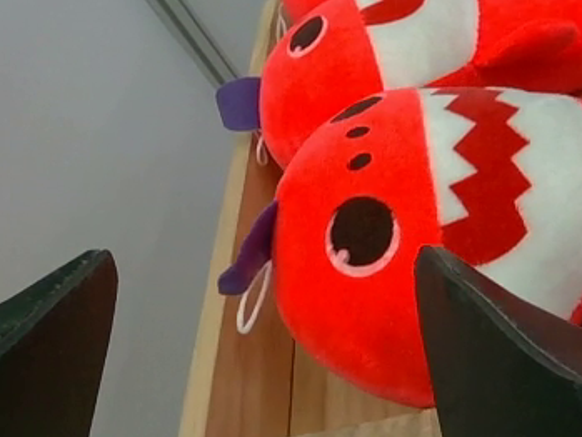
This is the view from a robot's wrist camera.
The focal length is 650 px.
**distance from camera to the surface at (382, 59) (millimeters)?**
284

**The surface at (222, 404) is how far from the camera (millimeters)?**
254

**Verify: the surface at (62, 44) has smaller depth from the camera than the surface at (366, 374).**
No

**Depth-wise, which is further back, the surface at (12, 366) or the surface at (536, 264)?**
surface at (536, 264)

**Camera distance of the surface at (514, 342) (millimeters)?**
93

**What is the true 3D distance from the surface at (12, 366) to the surface at (382, 59) (millimeters)?**
228

**Based on this photo, what's the distance between the surface at (536, 264) and the surface at (62, 44) (millimeters)?**
526

